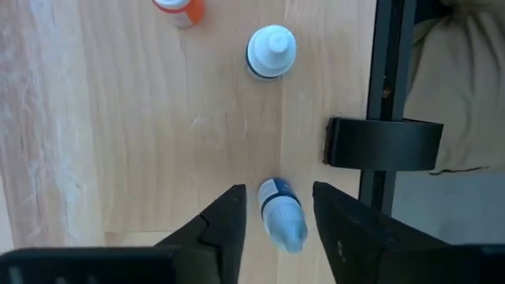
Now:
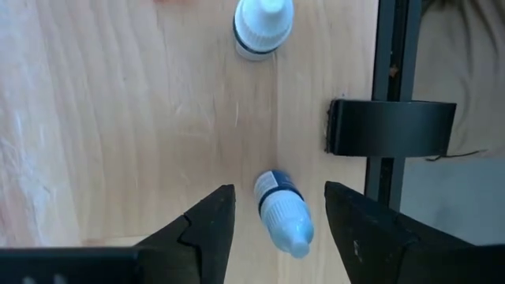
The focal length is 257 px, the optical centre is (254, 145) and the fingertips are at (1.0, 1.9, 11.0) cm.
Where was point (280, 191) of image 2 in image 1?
[280, 197]
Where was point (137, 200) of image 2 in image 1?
[154, 199]
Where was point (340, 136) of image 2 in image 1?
[336, 149]
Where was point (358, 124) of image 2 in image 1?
[353, 140]
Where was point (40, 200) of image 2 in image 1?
[72, 196]
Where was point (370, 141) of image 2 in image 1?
[363, 155]
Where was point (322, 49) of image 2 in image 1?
[322, 72]
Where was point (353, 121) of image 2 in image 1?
[348, 137]
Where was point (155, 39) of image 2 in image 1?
[178, 59]
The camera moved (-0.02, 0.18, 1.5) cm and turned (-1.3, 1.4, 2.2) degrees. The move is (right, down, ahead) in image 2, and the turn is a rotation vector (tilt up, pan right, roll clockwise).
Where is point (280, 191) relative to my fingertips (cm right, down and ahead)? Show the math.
In image 1: (280, 197)
Lens distortion: small
Without the rotation = (280, 197) rotated by (1.3, -1.4, -2.2) degrees = (275, 190)
Parallax in x = 275 - 280 = -5 px, too small to triangulate
Estimated depth: about 9.5 cm
Right of the camera = (x - centre x) * depth / focal length = (280 - 254) * 9.5 / 257 = 1.0 cm
Down from the camera = (y - centre y) * depth / focal length = (191 - 145) * 9.5 / 257 = 1.7 cm
Offset = (right, down, depth) - fingertips = (1.0, 1.7, 9.5) - (1.0, 1.9, 11.0) = (0.0, -0.2, -1.5) cm
Between the fingers? yes
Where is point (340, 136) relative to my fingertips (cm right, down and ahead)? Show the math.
In image 1: (336, 149)
Lens distortion: small
Without the rotation = (336, 149) rotated by (1.3, -1.4, -2.2) degrees = (329, 140)
Parallax in x = 329 - 340 = -11 px
Pixels from centre = 329 - 254 = 75 px
Depth = (focal length * move right - pixels from centre * move ahead) / parallax = (257 * (-0.02) - 75 * 1.5) / (-11) = (-5.14 - 112.5) / (-11) = -117.64 / (-11) = 10.7 cm
Right of the camera = (x - centre x) * depth / focal length = (340 - 254) * 10.7 / 257 = 3.6 cm
Down from the camera = (y - centre y) * depth / focal length = (136 - 145) * 10.7 / 257 = -0.4 cm
Offset = (right, down, depth) - fingertips = (3.6, -0.4, 10.7) - (1.0, 1.9, 11.0) = (2.6, -2.3, -0.3) cm
Between the fingers? no
